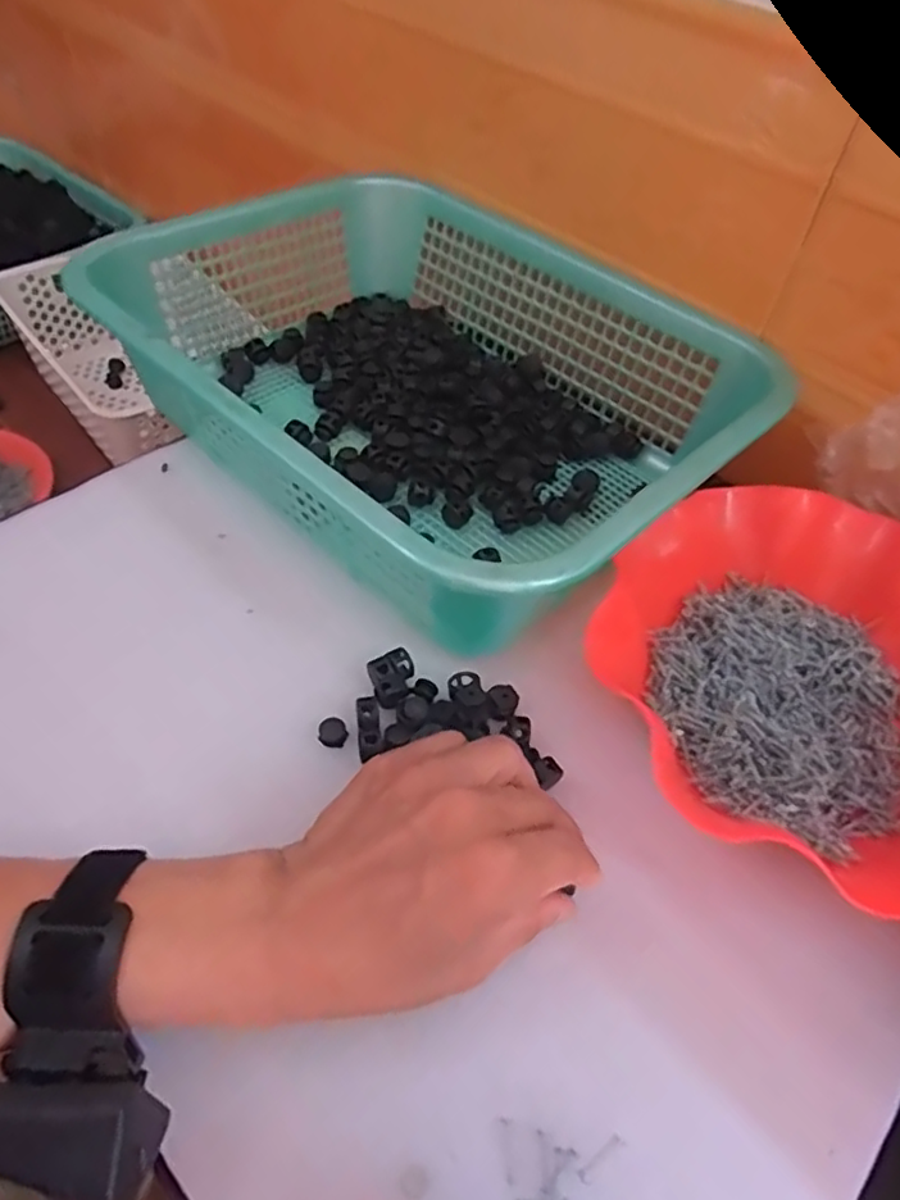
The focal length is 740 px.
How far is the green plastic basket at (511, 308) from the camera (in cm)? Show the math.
Opposite edges: (106, 238), (554, 603)
True size ≈ 36.9 cm
Apparent size = √((554 - 106)² + (603 - 238)²) = 578 px
Depth = focal length · true size / apparent size = 740 · 36.9 / 578 = 47.2 cm
